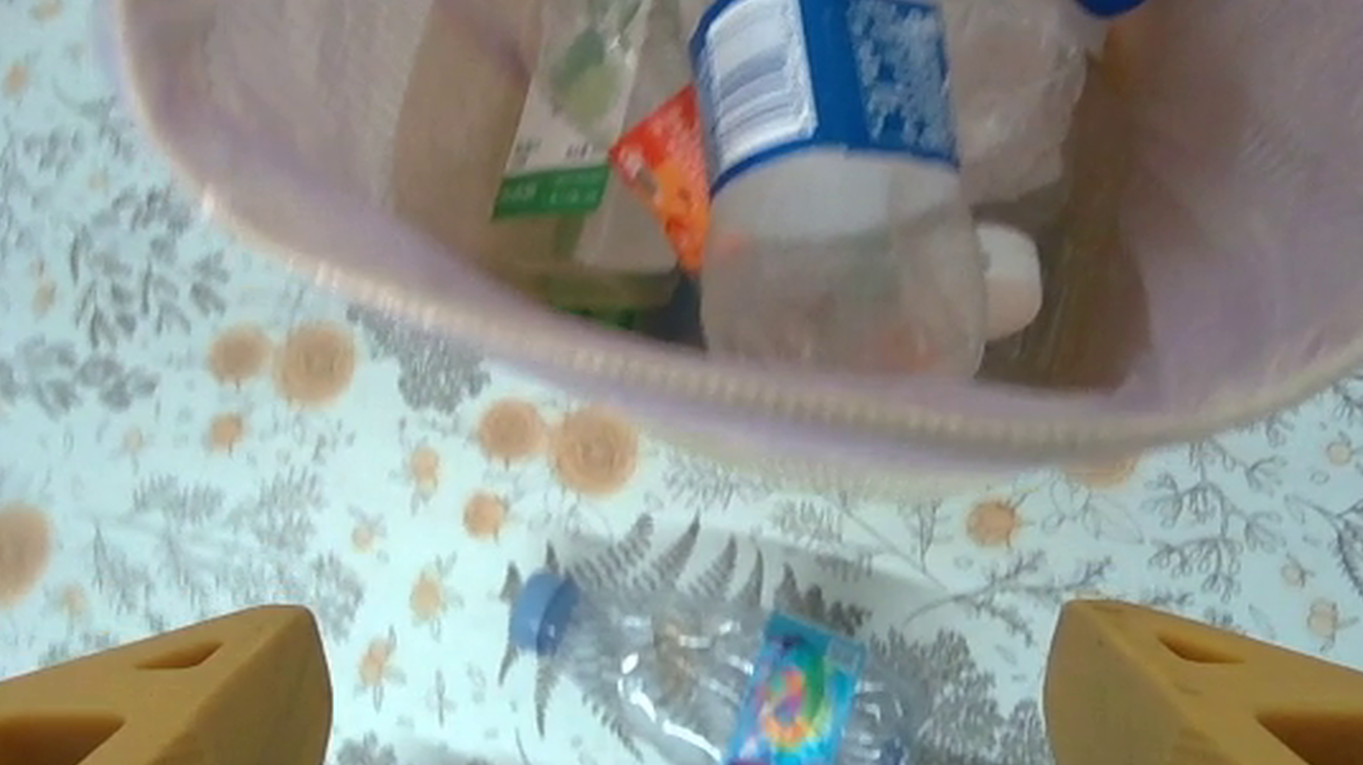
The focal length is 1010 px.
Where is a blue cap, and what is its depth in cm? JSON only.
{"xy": [540, 613], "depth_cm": 39.7}
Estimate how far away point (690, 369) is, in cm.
14.8
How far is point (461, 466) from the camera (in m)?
0.460
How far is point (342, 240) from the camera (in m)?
0.173
